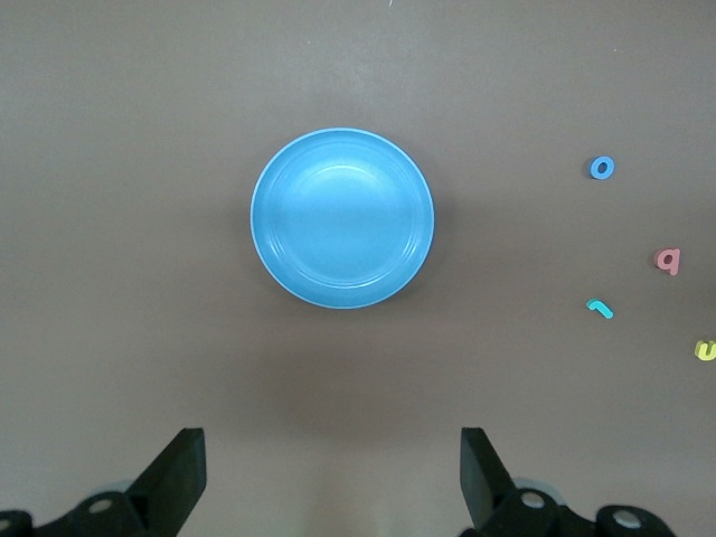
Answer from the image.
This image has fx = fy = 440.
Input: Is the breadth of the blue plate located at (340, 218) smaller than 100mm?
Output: no
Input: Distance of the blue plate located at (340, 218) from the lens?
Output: About 0.487m.
